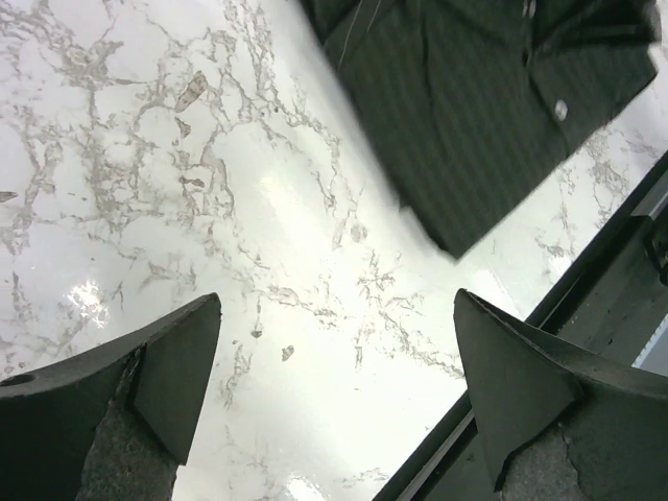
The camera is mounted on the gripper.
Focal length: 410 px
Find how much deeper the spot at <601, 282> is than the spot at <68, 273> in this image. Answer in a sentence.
Relative to the camera, the spot at <601, 282> is deeper than the spot at <68, 273> by 7.7 inches.
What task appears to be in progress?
The gripper appears to be handling or preparing to handle a dark garment on a marbled surface.
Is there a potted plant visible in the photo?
No, there is not.
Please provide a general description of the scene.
A dark piece of fabric resembling a garment lies at the top of a white surface with grey marbled veining. Two dark gripper fingers extend into view from the lower left and lower right. A dark band runs diagonally along the right side of the surface.
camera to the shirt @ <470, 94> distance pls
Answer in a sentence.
The shirt @ <470, 94> has a depth from the camera of 11.0 inches.
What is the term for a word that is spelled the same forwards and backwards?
Such a word is called a palindrome.
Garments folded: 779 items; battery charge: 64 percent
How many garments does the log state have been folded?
779 items
